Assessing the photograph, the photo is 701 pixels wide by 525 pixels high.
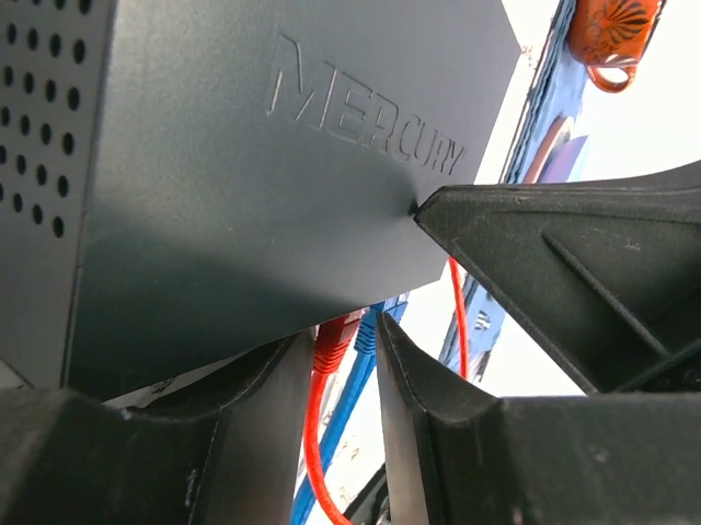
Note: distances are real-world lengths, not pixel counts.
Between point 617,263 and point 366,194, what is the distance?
7.9 cm

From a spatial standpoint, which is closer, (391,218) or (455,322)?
(391,218)

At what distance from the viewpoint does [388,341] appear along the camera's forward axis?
11.0cm

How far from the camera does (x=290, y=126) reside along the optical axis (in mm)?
72

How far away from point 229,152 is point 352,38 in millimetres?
32

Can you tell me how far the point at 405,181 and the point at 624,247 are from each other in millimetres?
66

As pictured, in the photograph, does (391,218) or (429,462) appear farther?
(391,218)

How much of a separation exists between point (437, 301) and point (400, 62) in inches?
9.14

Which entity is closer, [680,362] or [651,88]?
[680,362]

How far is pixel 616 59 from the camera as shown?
12.38 inches

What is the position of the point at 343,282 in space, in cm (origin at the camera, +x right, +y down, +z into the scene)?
(-0.3, 0.4, 11.1)

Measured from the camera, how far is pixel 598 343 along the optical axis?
0.14 metres

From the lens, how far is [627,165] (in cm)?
56.4

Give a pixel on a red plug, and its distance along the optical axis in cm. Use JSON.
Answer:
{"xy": [337, 334], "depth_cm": 14.1}

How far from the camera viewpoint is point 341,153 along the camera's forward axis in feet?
0.29

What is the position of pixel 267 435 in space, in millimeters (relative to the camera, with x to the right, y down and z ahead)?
(-17, 34, 87)

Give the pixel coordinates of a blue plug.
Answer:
(369,329)

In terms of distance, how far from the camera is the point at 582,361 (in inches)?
5.32

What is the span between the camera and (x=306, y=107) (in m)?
0.07
